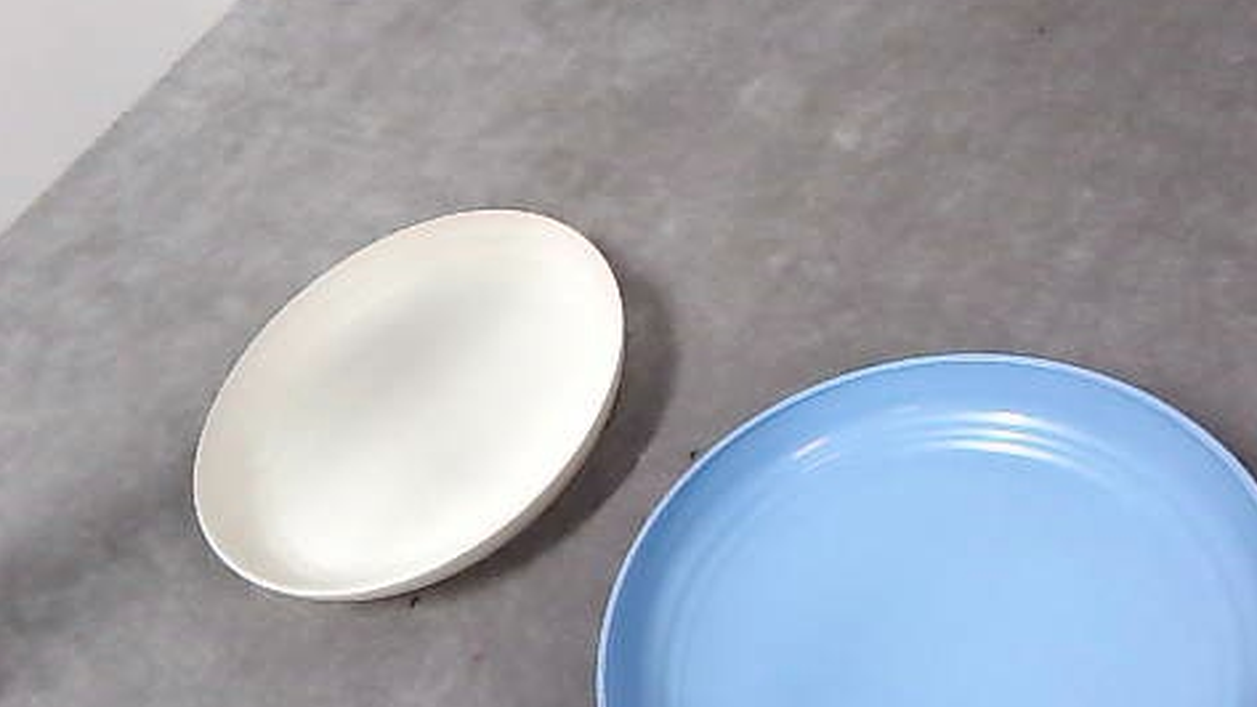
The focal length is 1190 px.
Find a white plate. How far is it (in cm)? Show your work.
Position in the image: (421, 400)
Endpoints: (245, 576), (583, 237)
Apparent size = √((583 - 245)² + (576 - 237)²) = 479 px
Actual size ≈ 19.6 cm
Depth = focal length × actual size / apparent size = 1190 × 19.6 / 479 = 48.7 cm
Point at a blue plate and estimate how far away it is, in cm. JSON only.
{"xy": [966, 625], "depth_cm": 36.3}
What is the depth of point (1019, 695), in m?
0.35
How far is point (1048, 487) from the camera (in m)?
0.38
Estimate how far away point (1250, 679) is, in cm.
31.7
